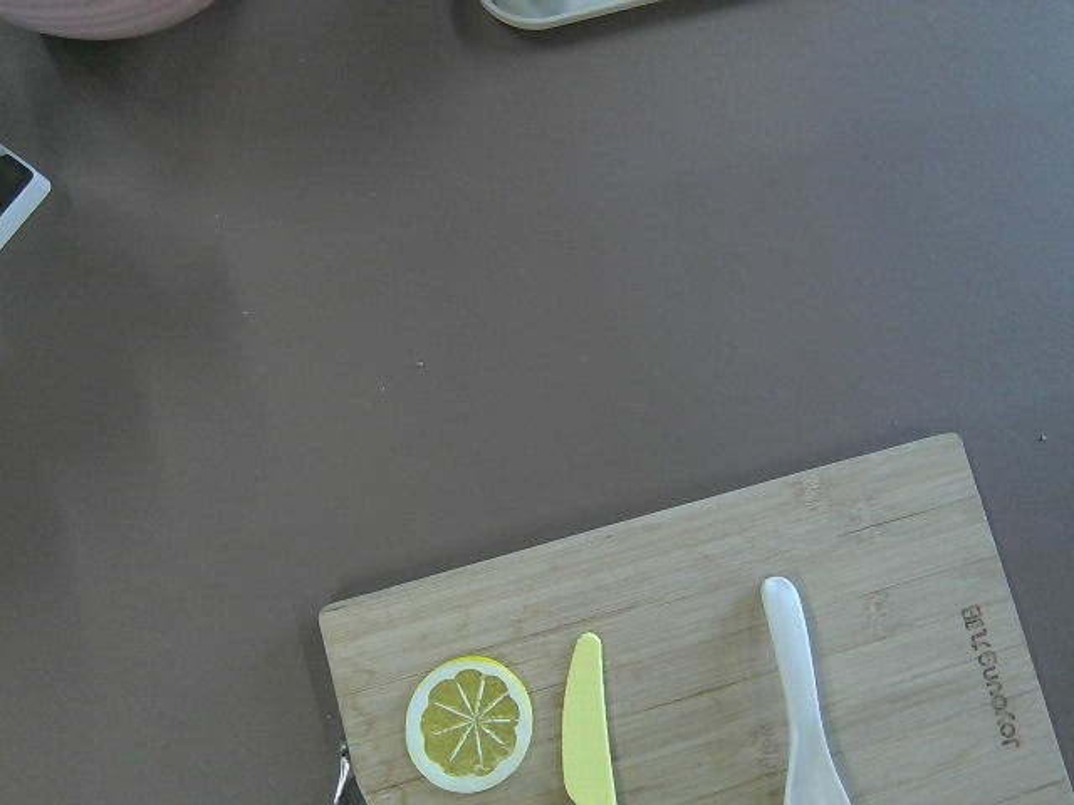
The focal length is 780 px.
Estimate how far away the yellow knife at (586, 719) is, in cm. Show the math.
Actual size ~ 1.9 cm
Edge pixels: (563, 722), (605, 718)
Size in pixels = sqrt((605 - 563)**2 + (722 - 718)**2) = 42 px
Distance = focal length * actual size / size in pixels = 780 * 1.9 / 42 = 35.3 cm
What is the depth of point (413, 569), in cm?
38.2
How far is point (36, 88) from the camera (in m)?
0.40
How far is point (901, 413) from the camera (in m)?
0.41
